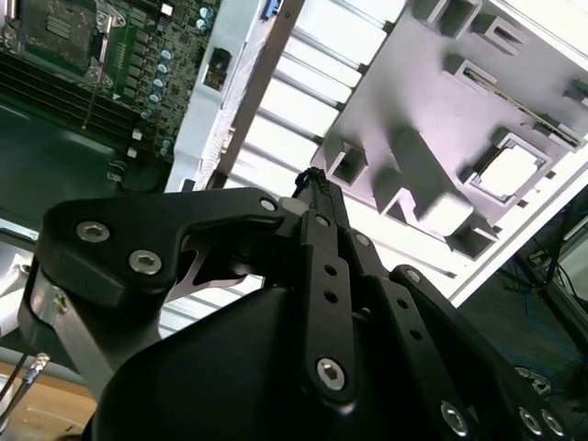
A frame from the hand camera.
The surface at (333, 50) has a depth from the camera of 327 mm.
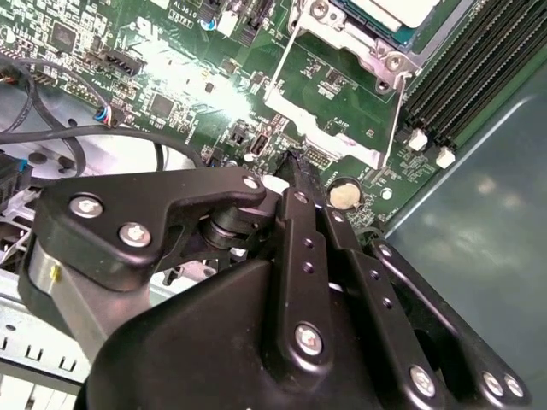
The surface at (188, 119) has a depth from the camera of 199 mm.
